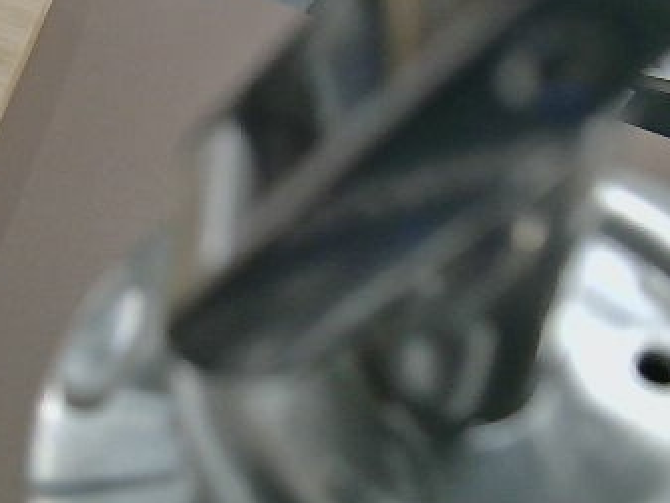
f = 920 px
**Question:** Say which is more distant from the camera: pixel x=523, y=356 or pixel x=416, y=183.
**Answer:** Pixel x=523, y=356.

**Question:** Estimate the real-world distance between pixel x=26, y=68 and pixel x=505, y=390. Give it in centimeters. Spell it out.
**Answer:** Thirty-six centimetres.

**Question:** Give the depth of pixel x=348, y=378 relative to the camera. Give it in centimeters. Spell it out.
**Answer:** Fourteen centimetres.

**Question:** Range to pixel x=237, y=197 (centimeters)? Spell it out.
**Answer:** Thirteen centimetres.

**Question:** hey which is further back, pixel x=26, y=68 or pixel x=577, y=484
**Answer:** Pixel x=26, y=68.

